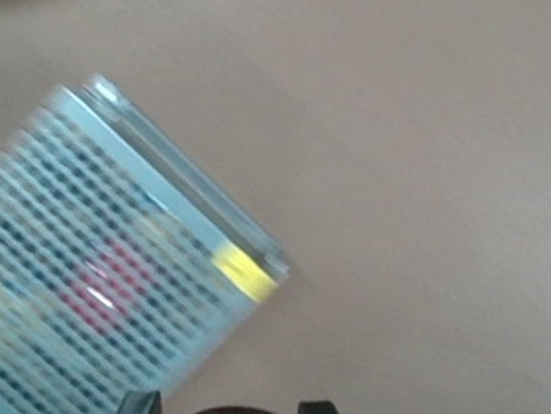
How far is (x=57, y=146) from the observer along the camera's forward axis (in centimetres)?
27.1

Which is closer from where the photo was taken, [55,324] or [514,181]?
[55,324]

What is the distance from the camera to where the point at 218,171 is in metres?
0.307

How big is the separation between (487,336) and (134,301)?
147mm

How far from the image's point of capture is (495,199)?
0.309 meters

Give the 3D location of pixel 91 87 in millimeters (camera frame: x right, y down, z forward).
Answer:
(-73, -48, 300)

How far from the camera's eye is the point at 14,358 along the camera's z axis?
0.958 feet

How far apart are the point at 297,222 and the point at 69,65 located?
110 millimetres

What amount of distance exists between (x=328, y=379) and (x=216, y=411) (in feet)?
0.571

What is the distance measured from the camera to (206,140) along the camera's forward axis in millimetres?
305

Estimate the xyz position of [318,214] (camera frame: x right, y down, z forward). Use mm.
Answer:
(18, 3, 310)

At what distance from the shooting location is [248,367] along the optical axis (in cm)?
32.1

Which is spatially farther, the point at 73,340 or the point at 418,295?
the point at 418,295

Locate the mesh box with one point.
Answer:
[69, 287]

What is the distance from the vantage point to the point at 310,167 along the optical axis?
0.307 metres

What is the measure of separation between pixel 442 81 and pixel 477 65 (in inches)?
0.60

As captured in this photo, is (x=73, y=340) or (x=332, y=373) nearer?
(x=73, y=340)

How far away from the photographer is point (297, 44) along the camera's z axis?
29.8 centimetres
